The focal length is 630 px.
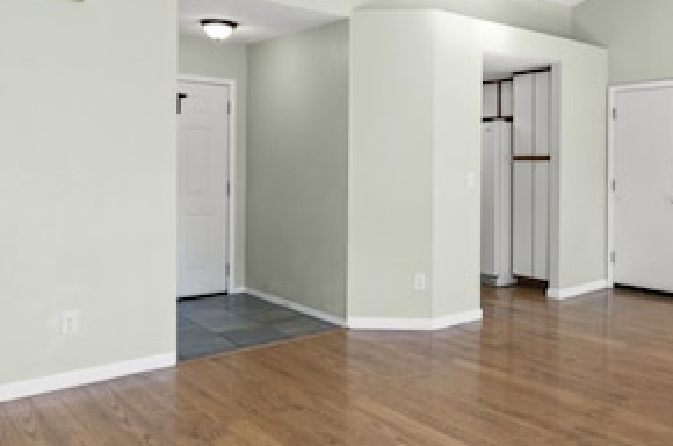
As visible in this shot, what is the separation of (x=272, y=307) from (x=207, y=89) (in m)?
2.20

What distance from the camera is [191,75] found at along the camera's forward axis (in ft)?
20.5

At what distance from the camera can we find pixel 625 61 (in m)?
6.13

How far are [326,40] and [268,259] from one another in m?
2.16

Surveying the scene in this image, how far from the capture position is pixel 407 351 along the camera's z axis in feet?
15.1

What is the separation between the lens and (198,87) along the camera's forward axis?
21.0 ft

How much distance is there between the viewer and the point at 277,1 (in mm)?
4690

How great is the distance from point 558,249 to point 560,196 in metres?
0.53

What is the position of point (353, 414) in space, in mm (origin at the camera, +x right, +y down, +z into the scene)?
(127, 1026, 3560)

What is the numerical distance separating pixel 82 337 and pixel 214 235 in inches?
98.1

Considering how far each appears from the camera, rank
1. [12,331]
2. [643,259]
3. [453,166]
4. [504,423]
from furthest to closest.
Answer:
[643,259]
[453,166]
[12,331]
[504,423]

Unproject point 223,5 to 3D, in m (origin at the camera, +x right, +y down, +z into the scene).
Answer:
(-0.78, -1.61, 4.82)

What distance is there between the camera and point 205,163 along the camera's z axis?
21.5ft

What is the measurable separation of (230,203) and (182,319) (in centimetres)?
135

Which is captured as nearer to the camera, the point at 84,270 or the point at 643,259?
the point at 84,270

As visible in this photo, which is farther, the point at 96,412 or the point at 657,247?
the point at 657,247

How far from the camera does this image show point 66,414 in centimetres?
379

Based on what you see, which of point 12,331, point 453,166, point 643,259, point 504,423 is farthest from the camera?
point 643,259

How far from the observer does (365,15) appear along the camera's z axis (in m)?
4.98

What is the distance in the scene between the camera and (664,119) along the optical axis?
5817 mm

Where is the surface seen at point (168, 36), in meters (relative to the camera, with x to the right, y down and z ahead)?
(-1.04, -1.22, 4.32)

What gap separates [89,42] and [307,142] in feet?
6.51

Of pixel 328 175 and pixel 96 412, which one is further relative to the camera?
pixel 328 175
